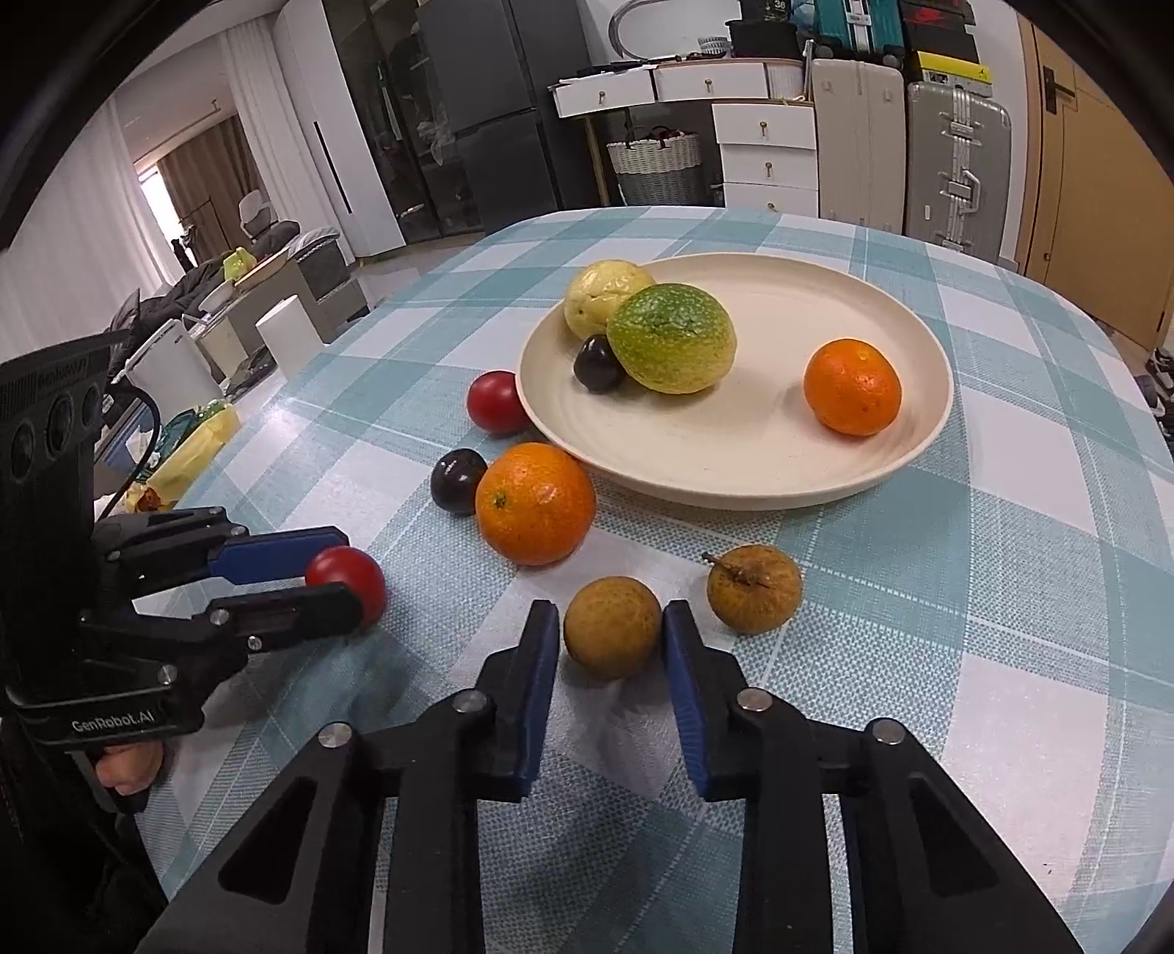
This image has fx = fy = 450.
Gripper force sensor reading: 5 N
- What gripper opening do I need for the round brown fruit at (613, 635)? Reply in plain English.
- I'd put it at 25 millimeters.
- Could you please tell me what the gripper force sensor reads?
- 5 N
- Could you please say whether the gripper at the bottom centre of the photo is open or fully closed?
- The gripper is partly open, with a round brown fruit between its jaws.
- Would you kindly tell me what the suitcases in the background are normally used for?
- Carrying belongings when travelling
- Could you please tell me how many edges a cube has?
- A cube has twelve edges.
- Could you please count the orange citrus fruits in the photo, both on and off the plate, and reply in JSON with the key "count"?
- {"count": 2}
